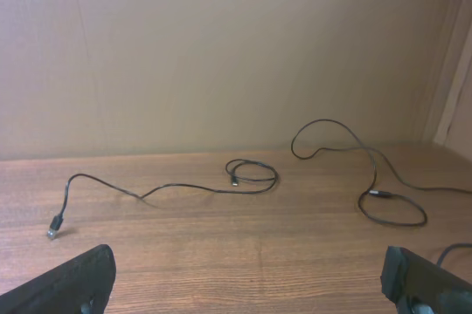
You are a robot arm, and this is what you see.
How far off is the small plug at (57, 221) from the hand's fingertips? 39.5 centimetres
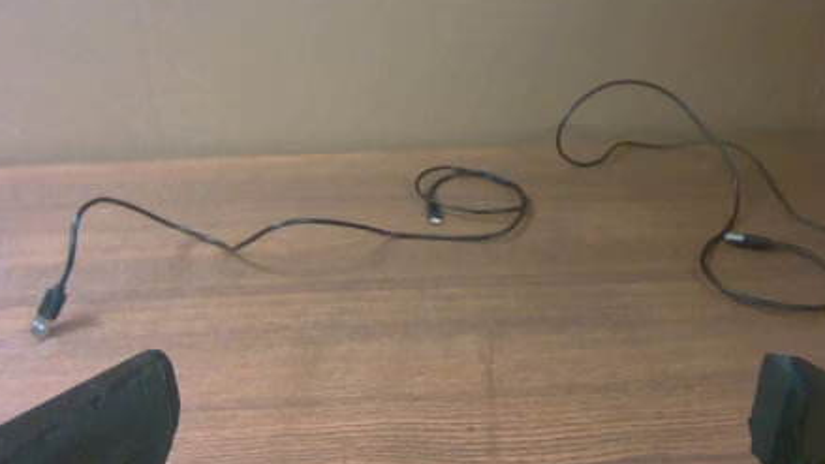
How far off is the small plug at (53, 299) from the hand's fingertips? 39.4 centimetres
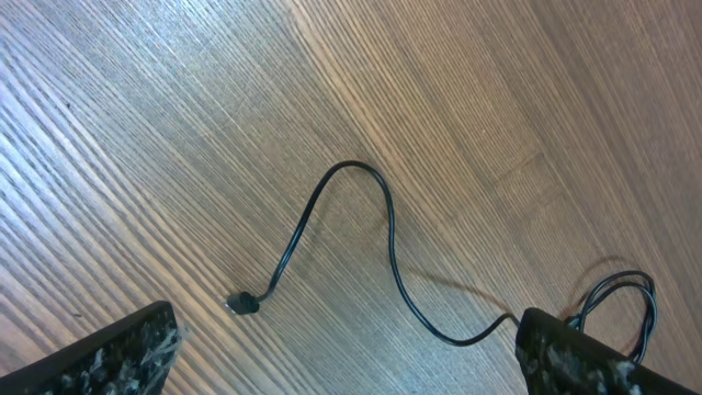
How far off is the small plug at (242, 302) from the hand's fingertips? 14.8 centimetres
